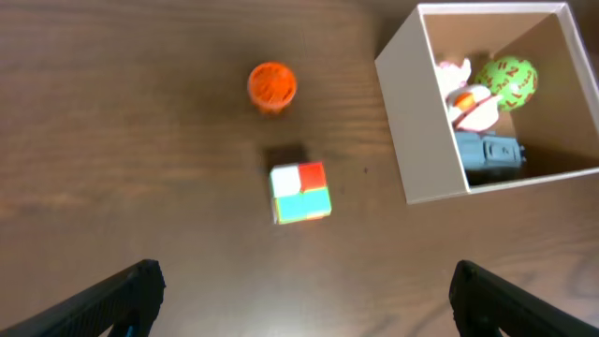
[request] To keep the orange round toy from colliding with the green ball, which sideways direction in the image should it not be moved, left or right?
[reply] right
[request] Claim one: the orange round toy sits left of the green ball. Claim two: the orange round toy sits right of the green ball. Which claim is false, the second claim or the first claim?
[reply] the second claim
